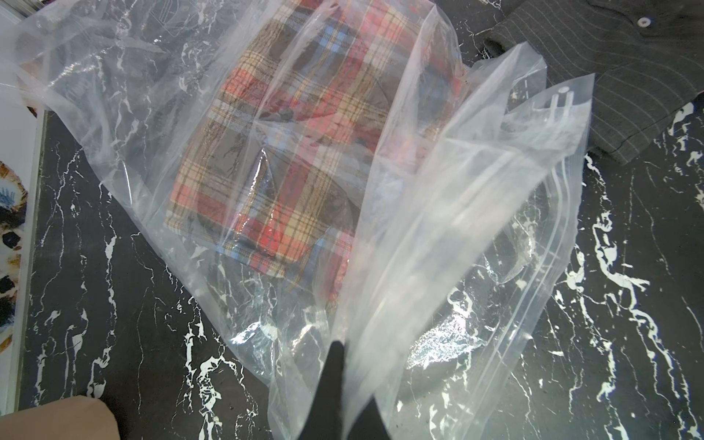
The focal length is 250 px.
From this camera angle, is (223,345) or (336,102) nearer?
(336,102)

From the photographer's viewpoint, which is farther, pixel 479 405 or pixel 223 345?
pixel 223 345

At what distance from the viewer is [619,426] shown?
24.3 centimetres

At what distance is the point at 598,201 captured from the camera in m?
0.28

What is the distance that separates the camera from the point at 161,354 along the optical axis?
29.0cm

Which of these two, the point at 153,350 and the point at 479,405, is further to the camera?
the point at 153,350

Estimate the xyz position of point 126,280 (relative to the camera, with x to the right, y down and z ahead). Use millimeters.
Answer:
(-274, 77, 310)

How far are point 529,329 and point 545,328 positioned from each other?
16 millimetres

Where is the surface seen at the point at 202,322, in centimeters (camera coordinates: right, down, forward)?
(-16.8, 11.9, 29.3)

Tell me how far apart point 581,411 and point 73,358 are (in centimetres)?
56.8

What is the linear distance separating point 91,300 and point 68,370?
7.7cm

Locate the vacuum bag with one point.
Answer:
(457, 213)

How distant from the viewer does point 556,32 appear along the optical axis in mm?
304

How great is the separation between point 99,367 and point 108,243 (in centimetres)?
13.9

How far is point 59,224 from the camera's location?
0.33 meters

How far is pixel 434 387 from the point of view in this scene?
261 millimetres

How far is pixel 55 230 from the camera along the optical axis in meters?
0.33

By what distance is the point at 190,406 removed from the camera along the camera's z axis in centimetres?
27.7
